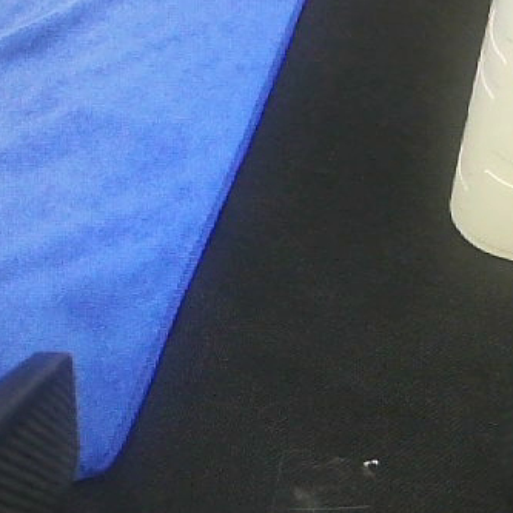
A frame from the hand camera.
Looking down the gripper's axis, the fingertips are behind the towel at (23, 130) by 35.9 cm.
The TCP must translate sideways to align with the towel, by 15.5 cm left.
